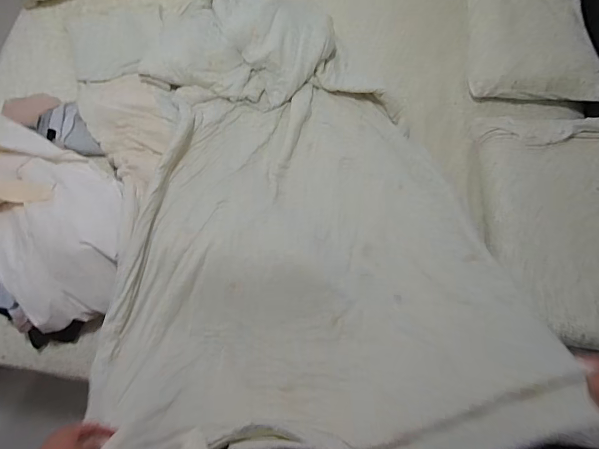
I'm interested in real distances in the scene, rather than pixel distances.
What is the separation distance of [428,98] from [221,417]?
3.837 feet

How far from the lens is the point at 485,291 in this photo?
0.976 m

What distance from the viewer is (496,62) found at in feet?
4.451

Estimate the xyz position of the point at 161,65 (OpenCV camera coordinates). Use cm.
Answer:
(-42.4, -48.7, 113.5)

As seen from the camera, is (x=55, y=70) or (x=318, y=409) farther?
(x=55, y=70)

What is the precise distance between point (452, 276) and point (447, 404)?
33.3 centimetres

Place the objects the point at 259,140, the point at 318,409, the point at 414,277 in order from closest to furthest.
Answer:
the point at 318,409 < the point at 414,277 < the point at 259,140

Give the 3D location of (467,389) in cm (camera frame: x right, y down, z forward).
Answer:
(31.8, 31.3, 78.8)

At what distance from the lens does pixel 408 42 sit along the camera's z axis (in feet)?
4.705

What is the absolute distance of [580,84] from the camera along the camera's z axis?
4.291 feet

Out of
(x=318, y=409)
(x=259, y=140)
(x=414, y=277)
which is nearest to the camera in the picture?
(x=318, y=409)

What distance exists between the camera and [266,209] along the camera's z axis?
1.057 metres

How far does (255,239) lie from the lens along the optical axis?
3.369ft

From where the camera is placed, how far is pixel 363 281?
1.082 meters

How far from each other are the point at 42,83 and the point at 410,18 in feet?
4.382

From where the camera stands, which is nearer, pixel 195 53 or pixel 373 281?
pixel 373 281

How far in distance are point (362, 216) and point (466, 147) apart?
0.431m

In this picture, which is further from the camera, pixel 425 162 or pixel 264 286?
pixel 425 162

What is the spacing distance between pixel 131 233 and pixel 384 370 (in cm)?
68.7

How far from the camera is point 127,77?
1.197 metres

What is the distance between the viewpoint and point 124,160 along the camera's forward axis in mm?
1054

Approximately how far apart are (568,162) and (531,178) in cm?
11.8

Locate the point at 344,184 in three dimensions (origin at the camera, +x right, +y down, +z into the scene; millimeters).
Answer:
(135, -123, 1181)
